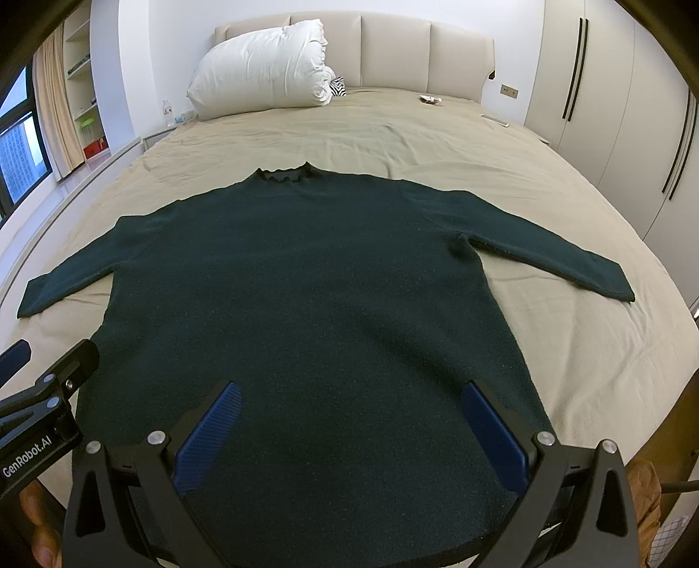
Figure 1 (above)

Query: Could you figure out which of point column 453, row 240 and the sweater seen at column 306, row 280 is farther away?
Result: point column 453, row 240
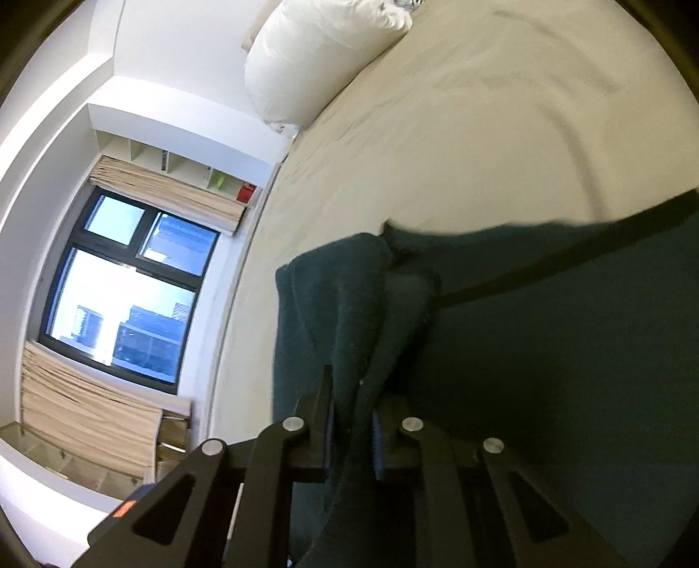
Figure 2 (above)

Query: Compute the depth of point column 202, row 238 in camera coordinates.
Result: about 85 inches
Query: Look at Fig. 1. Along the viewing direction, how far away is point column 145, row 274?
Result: about 10 inches
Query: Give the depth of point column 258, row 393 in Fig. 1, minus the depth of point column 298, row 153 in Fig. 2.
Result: -24 inches
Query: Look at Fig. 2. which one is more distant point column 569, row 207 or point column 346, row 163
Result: point column 346, row 163
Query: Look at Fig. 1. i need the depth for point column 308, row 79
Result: about 31 inches
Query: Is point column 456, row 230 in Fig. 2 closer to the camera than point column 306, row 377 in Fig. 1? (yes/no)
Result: yes
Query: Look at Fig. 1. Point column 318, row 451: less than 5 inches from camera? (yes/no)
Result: no
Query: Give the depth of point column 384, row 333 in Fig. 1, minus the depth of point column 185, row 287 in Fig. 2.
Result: -72 inches
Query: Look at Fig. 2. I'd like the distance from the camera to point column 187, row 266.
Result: about 82 inches
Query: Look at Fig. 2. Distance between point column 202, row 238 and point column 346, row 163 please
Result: about 90 inches
